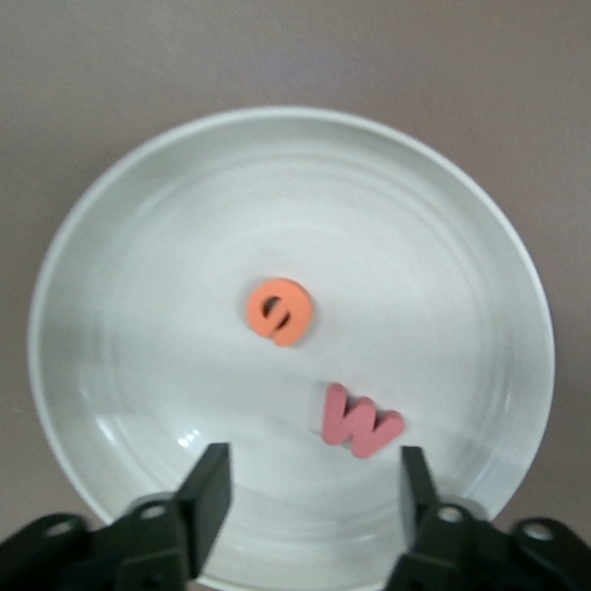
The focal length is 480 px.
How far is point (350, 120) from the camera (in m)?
0.162
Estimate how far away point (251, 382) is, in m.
0.203
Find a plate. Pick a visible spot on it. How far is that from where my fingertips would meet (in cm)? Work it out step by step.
Where the fingertips would meet: pixel (317, 470), depth ≈ 16.4 cm
Plate: pixel (150, 366), depth ≈ 20.1 cm
Ahead = object depth - fingertip depth = 20.1 - 16.4 = 3.7 cm
Right of the fingertips ≈ -7.3 cm
Down from the fingertips ≈ -3.1 cm
Distance = √(ahead² + right² + down²) = √(3.7² + (-7.3)² + (-3.1)²) = 8.8 cm
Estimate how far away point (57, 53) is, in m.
0.183
